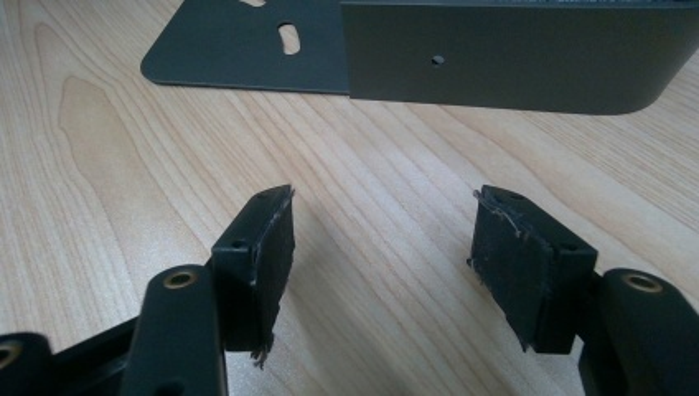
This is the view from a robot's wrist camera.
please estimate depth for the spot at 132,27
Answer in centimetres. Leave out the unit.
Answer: 18.5
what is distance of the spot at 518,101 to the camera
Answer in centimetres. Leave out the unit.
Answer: 13.3
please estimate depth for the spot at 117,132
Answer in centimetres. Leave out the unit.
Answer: 14.7
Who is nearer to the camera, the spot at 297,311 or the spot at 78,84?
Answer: spot at 297,311
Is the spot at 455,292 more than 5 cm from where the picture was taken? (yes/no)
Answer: yes
